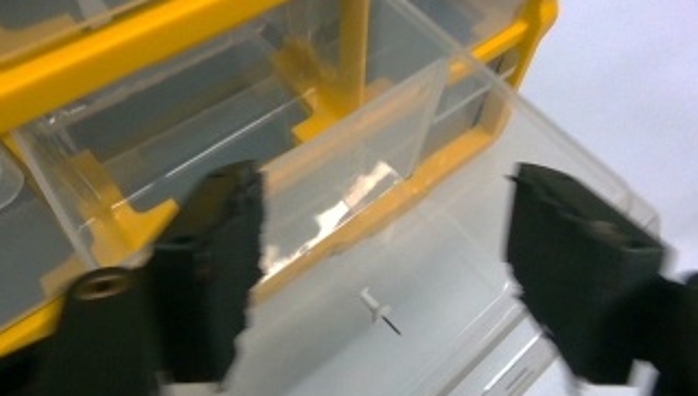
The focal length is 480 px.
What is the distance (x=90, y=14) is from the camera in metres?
0.12

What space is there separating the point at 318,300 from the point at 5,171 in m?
0.21

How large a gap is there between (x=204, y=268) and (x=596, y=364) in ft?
0.21

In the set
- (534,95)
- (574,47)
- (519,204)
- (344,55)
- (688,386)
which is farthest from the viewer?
(574,47)

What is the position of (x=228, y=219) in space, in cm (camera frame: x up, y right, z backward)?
(-0.4, -2.0, -8.1)

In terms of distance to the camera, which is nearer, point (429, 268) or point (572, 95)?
point (429, 268)

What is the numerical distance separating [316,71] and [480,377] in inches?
6.30

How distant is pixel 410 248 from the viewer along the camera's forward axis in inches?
12.81

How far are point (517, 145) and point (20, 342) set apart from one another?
0.19 m

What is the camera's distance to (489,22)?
9.67 inches

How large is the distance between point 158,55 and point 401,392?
0.23m

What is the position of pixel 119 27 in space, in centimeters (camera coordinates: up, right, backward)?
(4.4, -6.0, -12.1)

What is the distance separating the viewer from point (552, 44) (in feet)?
1.43

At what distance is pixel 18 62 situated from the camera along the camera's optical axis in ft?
0.37

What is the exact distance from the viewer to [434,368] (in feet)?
0.94

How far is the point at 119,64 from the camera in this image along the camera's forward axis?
0.12 m

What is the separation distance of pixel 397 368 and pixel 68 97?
0.759ft

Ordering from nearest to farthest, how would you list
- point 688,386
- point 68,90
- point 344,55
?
point 688,386 → point 68,90 → point 344,55

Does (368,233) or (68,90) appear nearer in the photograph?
(68,90)

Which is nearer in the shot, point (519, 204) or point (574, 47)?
point (519, 204)

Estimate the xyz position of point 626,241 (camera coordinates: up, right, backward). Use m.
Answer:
(-0.007, 0.042, -0.073)

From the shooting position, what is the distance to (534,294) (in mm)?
94

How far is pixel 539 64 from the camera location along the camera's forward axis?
421 millimetres
